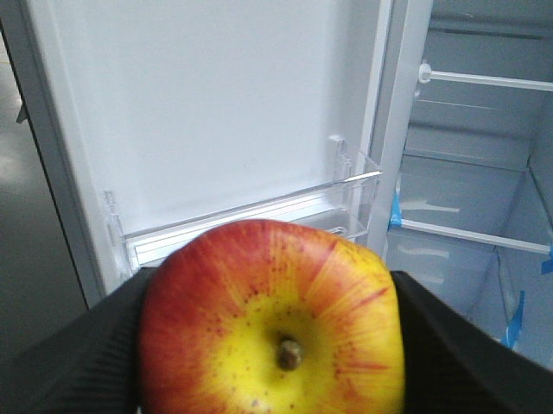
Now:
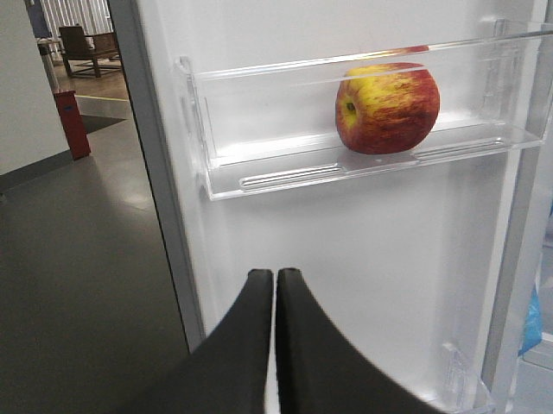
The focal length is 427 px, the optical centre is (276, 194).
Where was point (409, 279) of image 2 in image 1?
hidden
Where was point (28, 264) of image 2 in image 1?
out of view
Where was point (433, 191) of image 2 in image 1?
hidden
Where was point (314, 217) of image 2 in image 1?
hidden
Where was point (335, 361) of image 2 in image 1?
on the gripper
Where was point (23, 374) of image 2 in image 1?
out of view
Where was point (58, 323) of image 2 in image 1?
out of view
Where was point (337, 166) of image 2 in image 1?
hidden
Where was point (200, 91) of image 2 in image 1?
[119, 213]
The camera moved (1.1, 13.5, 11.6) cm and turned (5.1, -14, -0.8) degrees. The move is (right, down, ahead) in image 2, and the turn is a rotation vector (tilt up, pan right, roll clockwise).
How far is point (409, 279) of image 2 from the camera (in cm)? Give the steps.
Match in image 1: hidden, so can't triangulate
Depth by eye ≈ 48.8 cm
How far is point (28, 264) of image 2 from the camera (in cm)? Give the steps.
Match in image 1: out of view, so can't triangulate
Depth by eye ≈ 206.8 cm
